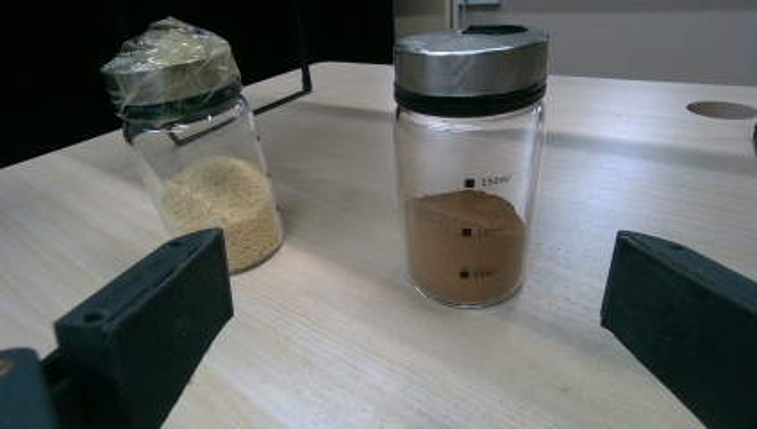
(1) Would the salt jar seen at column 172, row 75 be right of centre in a horizontally flipped copy of this image? Return JSON.
Solution: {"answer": "yes"}
(2) Would a gripper moving from the salt jar to the silver lid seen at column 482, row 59 need to go leftward in the frame? Return JSON.
Solution: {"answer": "no"}
